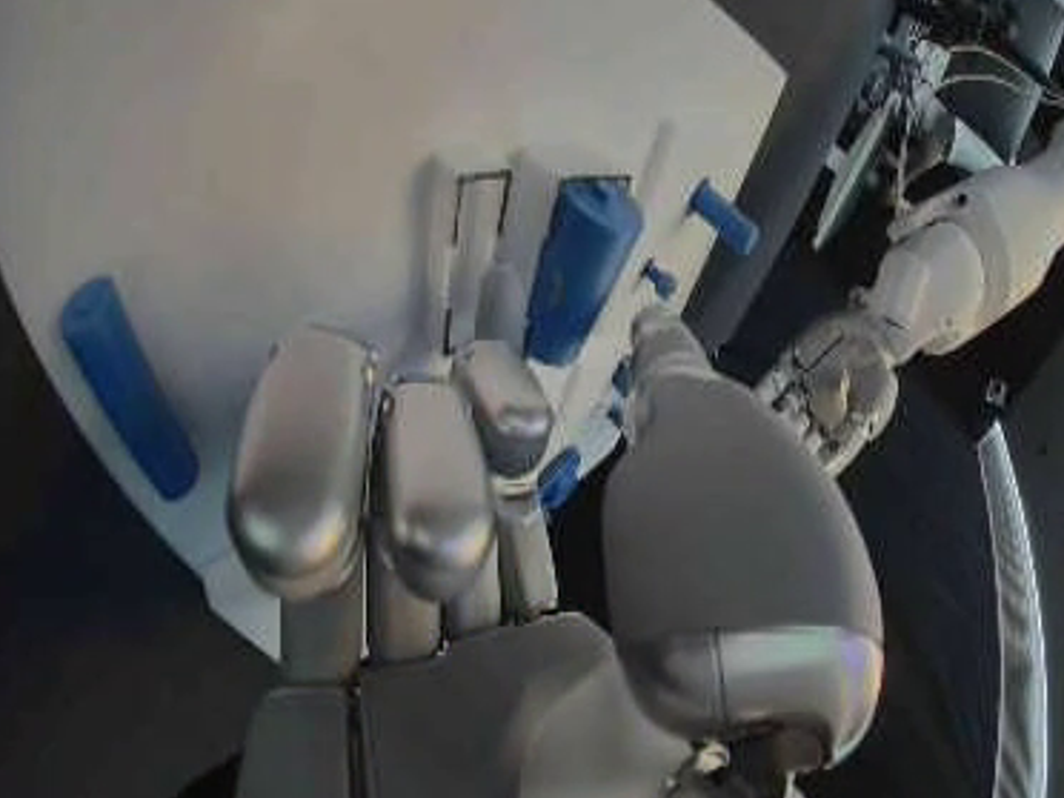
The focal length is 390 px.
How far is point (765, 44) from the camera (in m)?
0.181
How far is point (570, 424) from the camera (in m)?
0.294
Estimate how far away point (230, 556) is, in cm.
11.0
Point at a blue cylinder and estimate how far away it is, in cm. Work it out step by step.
Pixel: (579, 270)
Edge pixels: (538, 258), (615, 280)
Apparent span = √((615 − 538)² + (280 − 258)²) = 80 px
Physical span ≈ 2.8 cm
Depth = focal length × physical span / apparent span = 390 × 2.8 / 80 = 13.7 cm
